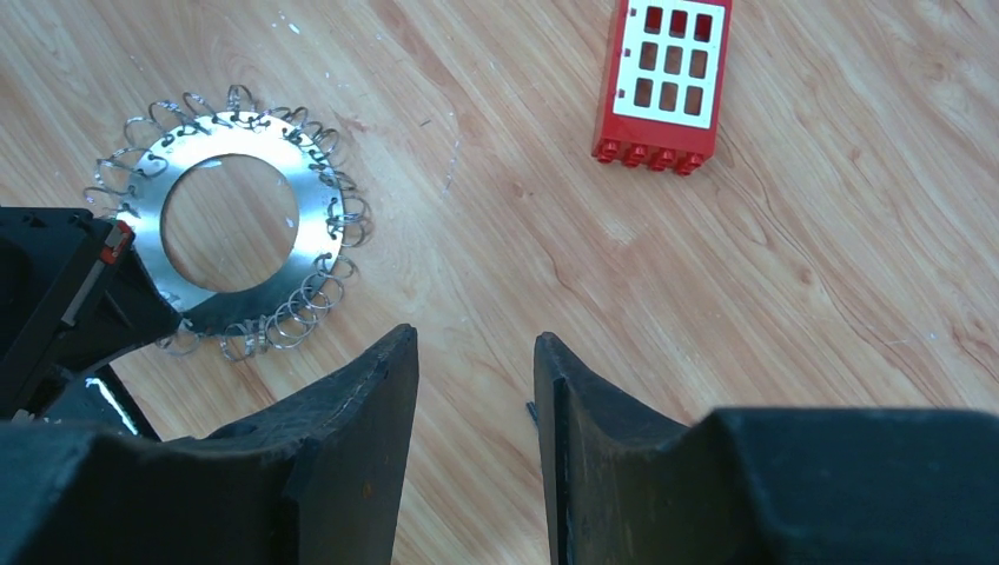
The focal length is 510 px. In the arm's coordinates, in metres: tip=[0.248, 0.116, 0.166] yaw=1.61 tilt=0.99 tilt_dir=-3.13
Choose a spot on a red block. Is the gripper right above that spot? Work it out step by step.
Red block: pixel (667, 44)
Going straight down, the gripper lands at: (478, 338)
Gap right in the image: about 0.107 m
Gap up in the image: about 0.163 m
Image right, in the arm's axes = (cos(yaw), sin(yaw)) = (cos(1.61), sin(1.61)) = (-0.039, 0.999)
Image up, in the arm's axes = (-sin(yaw), cos(yaw)) = (-0.999, -0.039)
Move = gap right * image right + gap up * image up = 0.107 * (-0.039, 0.999) + 0.163 * (-0.999, -0.039) = (-0.167, 0.101) m
New position = tip + move = (0.248, 0.116) + (-0.167, 0.101) = (0.081, 0.217) m
Length of the move = sqrt((-0.167)^2 + 0.101^2) = 0.195 m
Lined up (within 0.02 m)? 0.195 >= 0.02, so no
